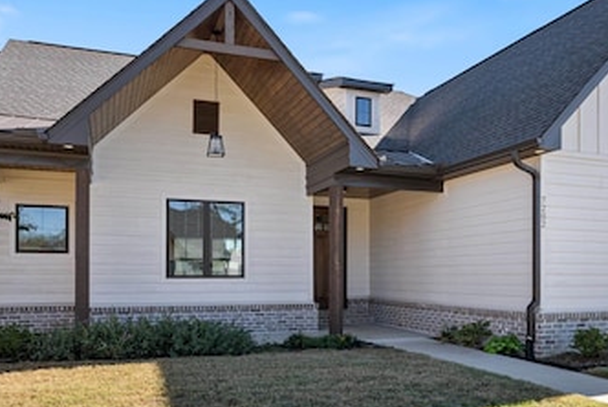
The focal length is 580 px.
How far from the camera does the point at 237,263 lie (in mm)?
12094

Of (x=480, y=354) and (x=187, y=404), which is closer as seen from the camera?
(x=187, y=404)

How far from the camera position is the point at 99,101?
365 inches

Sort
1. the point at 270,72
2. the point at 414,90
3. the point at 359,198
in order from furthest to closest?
the point at 414,90
the point at 359,198
the point at 270,72

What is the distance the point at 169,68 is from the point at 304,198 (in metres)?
3.80

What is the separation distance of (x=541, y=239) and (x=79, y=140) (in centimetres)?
771

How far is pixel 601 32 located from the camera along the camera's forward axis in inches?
437

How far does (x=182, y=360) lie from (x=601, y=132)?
817 centimetres

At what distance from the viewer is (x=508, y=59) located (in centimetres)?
1434

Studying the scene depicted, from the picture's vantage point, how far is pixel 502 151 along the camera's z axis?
1018 centimetres

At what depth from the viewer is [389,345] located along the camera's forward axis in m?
10.5

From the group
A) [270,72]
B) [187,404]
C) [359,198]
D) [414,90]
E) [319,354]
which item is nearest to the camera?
[187,404]

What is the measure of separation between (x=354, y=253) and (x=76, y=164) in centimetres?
780

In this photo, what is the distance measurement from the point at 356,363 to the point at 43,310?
6.67m

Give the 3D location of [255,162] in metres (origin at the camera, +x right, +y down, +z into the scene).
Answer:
(-1.02, -0.84, 12.39)

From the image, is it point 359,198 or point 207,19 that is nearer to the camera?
point 207,19

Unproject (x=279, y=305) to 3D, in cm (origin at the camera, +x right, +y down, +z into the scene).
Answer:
(-52, 218, 1216)

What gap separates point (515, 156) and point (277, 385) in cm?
599

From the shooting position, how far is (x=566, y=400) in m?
6.07

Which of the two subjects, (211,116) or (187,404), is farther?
(211,116)

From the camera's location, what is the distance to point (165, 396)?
6.04 metres

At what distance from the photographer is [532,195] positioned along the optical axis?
9.85 m

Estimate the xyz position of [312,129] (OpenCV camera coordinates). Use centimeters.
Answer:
(17, -140, 1131)
